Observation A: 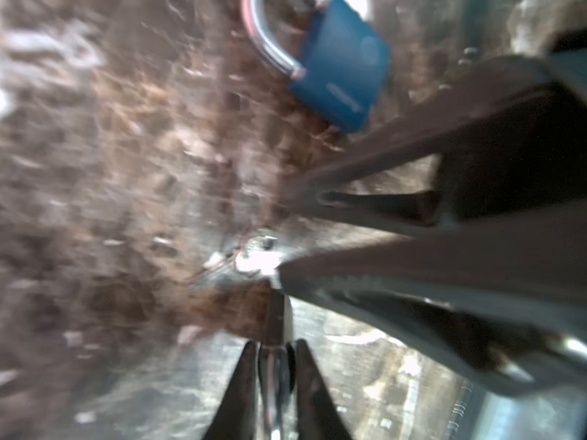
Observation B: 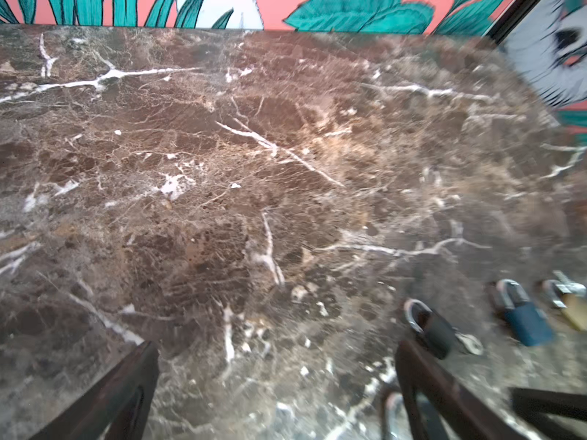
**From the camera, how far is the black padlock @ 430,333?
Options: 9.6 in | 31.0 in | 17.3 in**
9.6 in

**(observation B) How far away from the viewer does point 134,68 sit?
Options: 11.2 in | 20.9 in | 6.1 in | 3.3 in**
11.2 in

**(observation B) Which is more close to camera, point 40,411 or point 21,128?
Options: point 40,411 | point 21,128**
point 40,411

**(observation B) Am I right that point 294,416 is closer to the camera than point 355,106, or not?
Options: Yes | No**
Yes

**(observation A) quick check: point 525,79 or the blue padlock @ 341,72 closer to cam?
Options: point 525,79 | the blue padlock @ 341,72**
point 525,79

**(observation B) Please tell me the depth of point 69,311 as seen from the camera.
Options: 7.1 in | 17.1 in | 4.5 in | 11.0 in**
7.1 in

